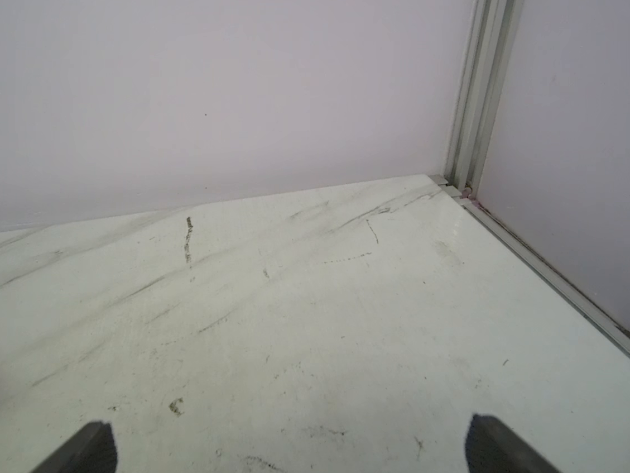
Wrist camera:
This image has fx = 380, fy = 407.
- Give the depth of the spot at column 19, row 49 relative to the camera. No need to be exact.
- 31 cm
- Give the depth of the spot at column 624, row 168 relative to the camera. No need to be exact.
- 32 cm
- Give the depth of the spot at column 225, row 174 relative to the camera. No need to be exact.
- 42 cm
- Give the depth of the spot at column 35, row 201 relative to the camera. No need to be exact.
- 37 cm
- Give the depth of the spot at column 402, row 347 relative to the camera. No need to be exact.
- 26 cm
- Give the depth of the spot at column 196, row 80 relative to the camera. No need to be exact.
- 36 cm
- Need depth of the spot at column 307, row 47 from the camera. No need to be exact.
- 38 cm
